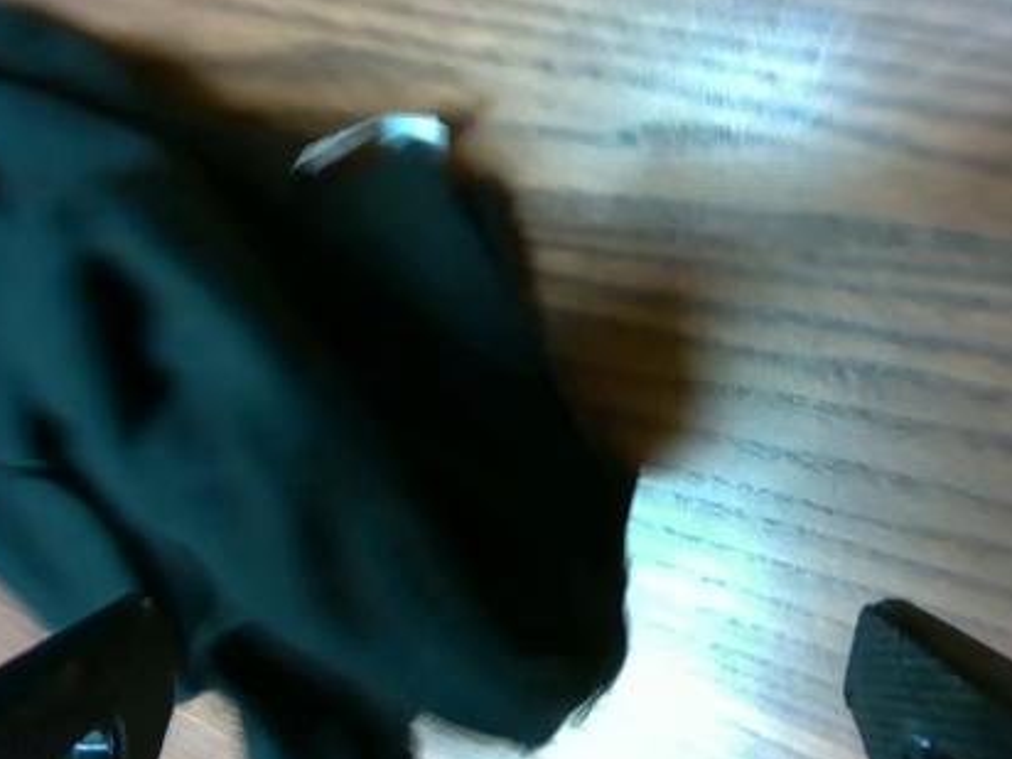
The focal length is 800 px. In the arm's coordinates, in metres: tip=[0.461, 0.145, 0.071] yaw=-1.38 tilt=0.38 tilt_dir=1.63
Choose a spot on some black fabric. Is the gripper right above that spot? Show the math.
Black fabric: at (352, 526)
Spot straight below the gripper: (648, 396)
Gap right in the image ≈ -0.033 m
Gap up in the image ≈ -0.004 m
Image right, in the arm's axes = (cos(yaw), sin(yaw)) = (cos(-1.38), sin(-1.38)) = (0.190, -0.982)
Image up, in the arm's axes = (-sin(yaw), cos(yaw)) = (0.982, 0.190)
Move = gap right × image right + gap up × image up = -0.033 × (0.190, -0.982) + (-0.004) × (0.982, 0.190) = (-0.010, 0.032) m
New position = tip + move = (0.461, 0.145) + (-0.010, 0.032) = (0.451, 0.177) m
Length of the move = √((-0.010)² + 0.032²) = 0.034 m
Lined up (within 0.02 m)? 0.034 ≥ 0.02, so no
